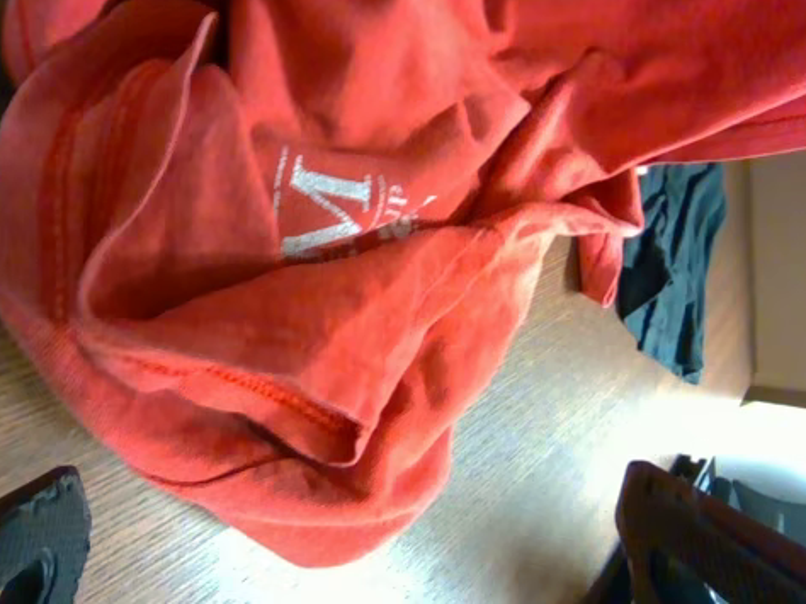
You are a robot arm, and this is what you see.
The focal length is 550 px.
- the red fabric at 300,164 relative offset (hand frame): Left by 1.4 cm / up by 4.0 cm / forward by 7.6 cm
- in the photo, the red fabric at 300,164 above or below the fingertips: Above
